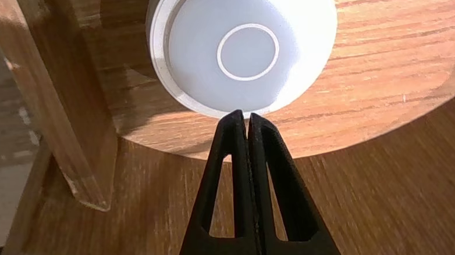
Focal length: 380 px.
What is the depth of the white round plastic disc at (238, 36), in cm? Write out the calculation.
Actual size ≈ 8.3 cm
Endpoints: (145, 22), (331, 51)
Size in pixels = √((331 − 145)² + (51 − 22)²) = 188 px
Distance = focal length × actual size / size in pixels = 380 × 8.3 / 188 = 16.8 cm
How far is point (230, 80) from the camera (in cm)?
16.3
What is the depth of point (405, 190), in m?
0.231
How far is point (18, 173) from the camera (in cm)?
88.5
